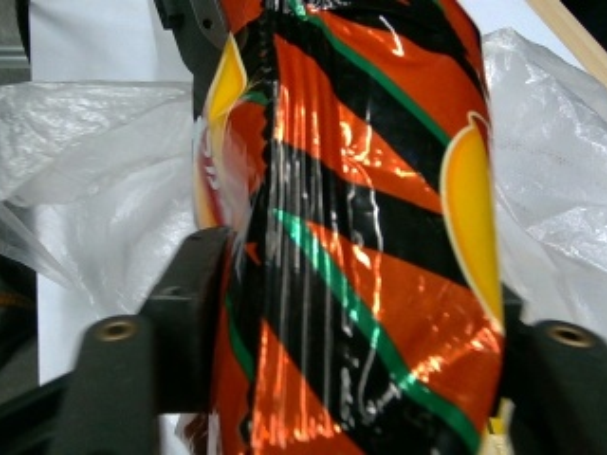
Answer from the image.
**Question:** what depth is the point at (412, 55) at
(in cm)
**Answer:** Roughly 7.7 cm.

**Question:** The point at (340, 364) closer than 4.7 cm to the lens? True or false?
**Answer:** False.

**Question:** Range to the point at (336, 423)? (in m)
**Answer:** I'd say 0.061 m.

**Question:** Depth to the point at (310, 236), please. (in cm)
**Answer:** Somewhere near 6.8 cm.

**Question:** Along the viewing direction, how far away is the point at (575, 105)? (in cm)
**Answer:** The depth is 19.4 cm.

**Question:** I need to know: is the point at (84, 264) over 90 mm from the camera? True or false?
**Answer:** True.

